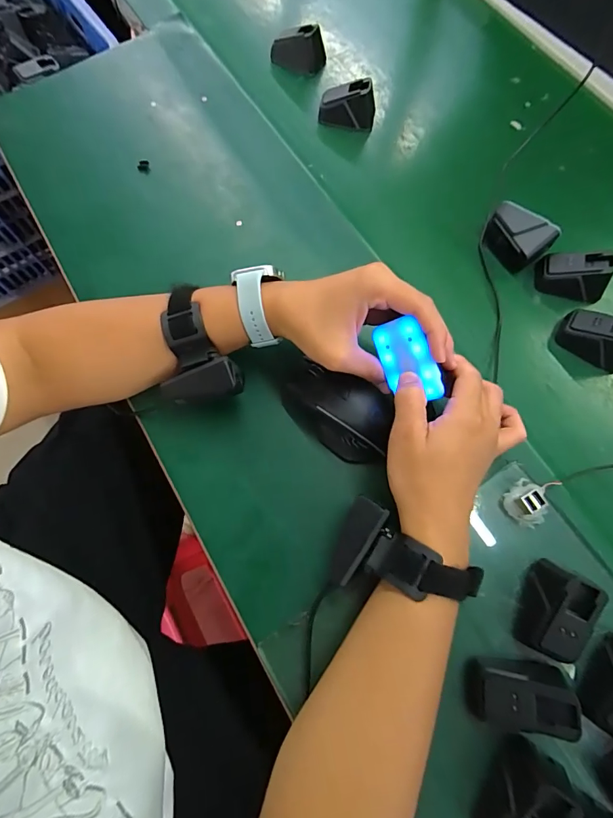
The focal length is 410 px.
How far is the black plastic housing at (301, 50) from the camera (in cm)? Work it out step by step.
Edge pixels: (270, 52), (325, 52)
True size: about 7.2 cm
Size in pixels = 325 - 270 = 55 px
Distance = focal length * true size / size in pixels = 410 * 7.2 / 55 = 53.7 cm
